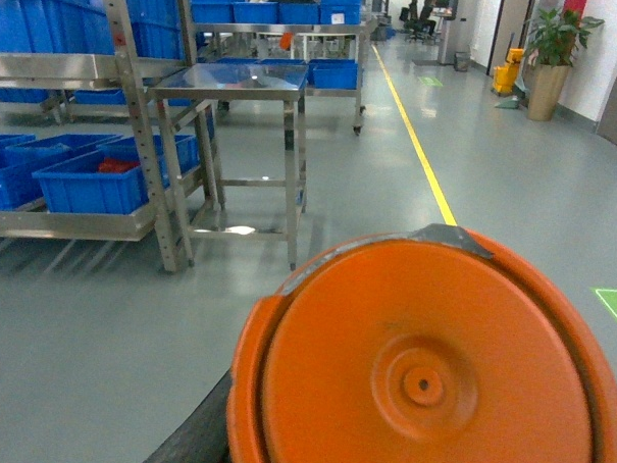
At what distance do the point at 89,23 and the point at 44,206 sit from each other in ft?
2.55

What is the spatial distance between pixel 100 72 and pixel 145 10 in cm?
54.5

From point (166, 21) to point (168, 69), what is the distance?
0.940 feet

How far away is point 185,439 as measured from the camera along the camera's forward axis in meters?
0.07

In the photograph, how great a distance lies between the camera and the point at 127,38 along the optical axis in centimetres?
134.9

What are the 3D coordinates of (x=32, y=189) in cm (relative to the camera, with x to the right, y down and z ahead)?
(-112.6, -17.2, 169.6)

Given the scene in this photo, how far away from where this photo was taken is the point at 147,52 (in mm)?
1709

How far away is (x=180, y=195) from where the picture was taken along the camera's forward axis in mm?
1716

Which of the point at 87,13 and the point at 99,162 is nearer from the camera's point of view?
the point at 87,13

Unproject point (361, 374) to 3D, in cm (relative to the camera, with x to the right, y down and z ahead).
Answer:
(1.0, 2.8, 7.9)

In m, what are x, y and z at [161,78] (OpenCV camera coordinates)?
(-0.583, -0.611, 1.656)

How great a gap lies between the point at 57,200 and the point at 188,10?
1025 mm

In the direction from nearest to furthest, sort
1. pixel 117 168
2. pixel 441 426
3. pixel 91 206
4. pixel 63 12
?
pixel 441 426 < pixel 63 12 < pixel 91 206 < pixel 117 168

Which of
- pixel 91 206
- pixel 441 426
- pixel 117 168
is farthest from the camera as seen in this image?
pixel 117 168

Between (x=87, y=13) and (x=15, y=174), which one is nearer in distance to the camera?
(x=87, y=13)

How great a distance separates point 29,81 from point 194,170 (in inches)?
37.49

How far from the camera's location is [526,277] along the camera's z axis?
7.2 centimetres

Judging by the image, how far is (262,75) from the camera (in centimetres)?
173.1

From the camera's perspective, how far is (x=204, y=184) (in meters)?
2.31

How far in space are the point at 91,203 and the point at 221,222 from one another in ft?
2.61

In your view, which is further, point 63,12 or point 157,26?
point 157,26

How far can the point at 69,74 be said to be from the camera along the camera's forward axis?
1.27m

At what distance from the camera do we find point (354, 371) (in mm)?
79
